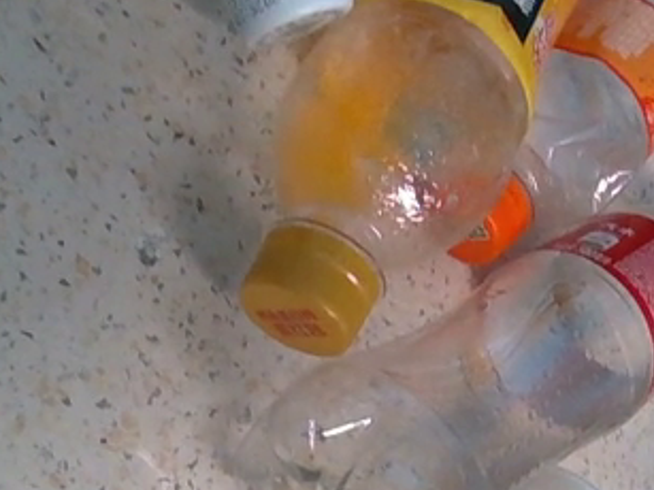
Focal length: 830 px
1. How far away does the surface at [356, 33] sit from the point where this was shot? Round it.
About 8 in from the camera.
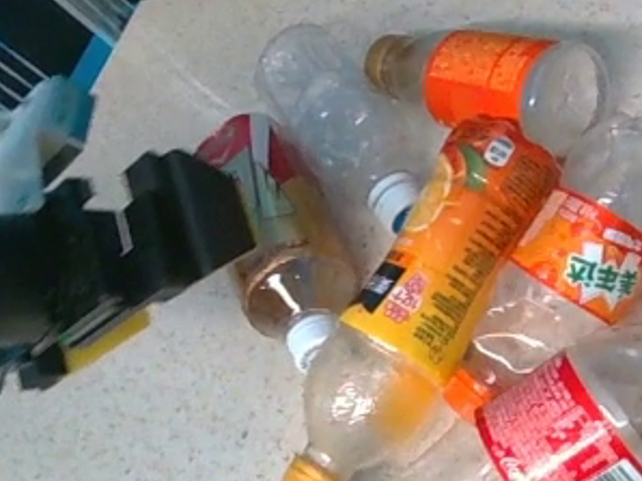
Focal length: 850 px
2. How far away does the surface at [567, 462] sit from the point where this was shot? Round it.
About 12 in from the camera.
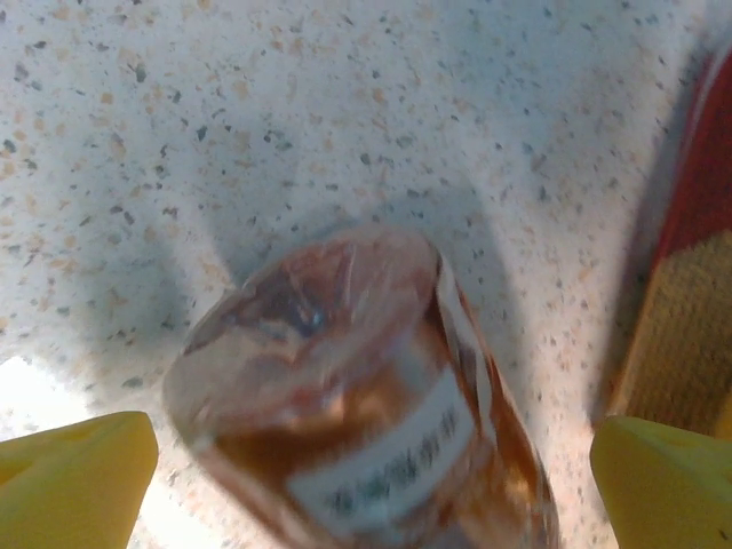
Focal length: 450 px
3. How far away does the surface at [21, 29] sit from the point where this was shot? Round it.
About 4 in from the camera.
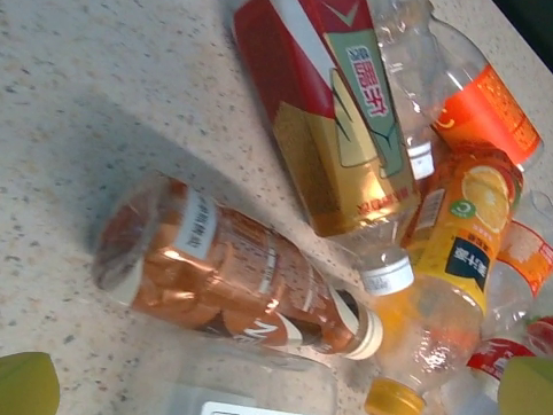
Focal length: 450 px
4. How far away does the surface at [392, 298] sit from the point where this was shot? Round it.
About 11 in from the camera.
